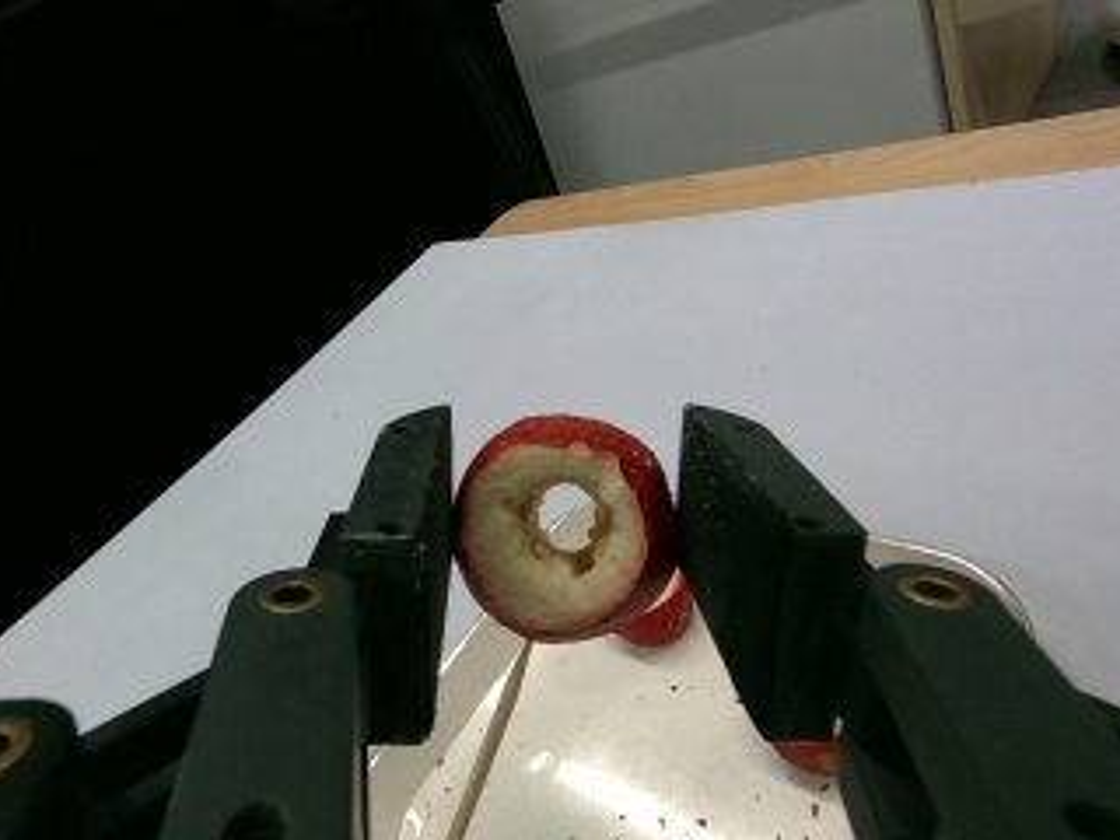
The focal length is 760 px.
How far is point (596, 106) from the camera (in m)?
1.637
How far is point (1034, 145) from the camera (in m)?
0.376
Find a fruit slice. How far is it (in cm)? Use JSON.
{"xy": [561, 593], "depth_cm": 8.4}
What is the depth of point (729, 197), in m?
0.487
